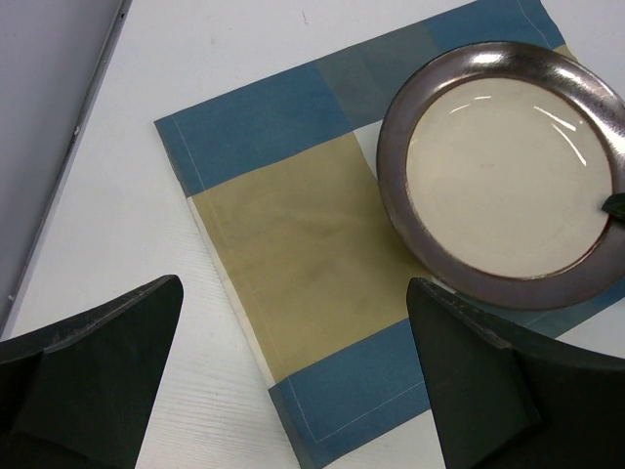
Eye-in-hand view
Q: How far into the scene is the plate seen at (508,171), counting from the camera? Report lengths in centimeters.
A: 32.4 cm
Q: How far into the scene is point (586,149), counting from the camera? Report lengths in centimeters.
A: 32.2 cm
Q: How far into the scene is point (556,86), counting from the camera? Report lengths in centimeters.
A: 32.8 cm
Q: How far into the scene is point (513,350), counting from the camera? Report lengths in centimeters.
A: 7.6 cm
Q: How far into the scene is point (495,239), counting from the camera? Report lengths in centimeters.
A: 31.1 cm
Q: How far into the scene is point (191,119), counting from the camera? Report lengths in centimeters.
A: 39.3 cm
